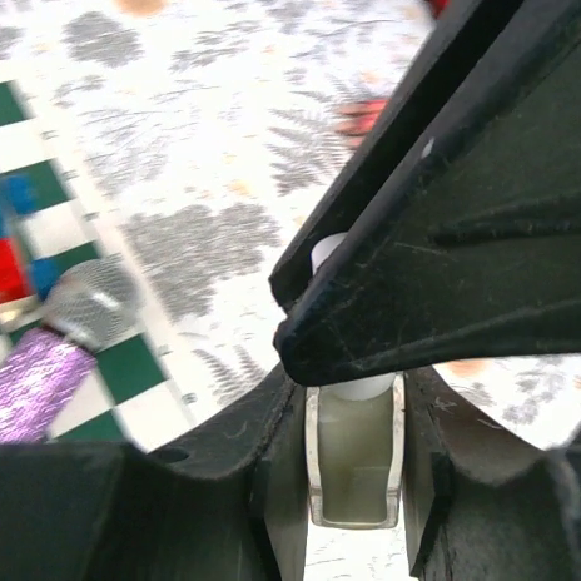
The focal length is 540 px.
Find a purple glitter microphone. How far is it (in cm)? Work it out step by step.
Location: (94, 299)
Endpoints: (17, 343), (76, 387)
Size in the image = sqrt((76 - 17)**2 + (387 - 343)**2) = 74 px
Real size ~ 4.0 cm
Depth = focal length * real size / size in the image = 540 * 4.0 / 74 = 29.2 cm
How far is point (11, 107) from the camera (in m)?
0.393
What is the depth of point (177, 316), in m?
0.372
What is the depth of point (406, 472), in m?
0.115
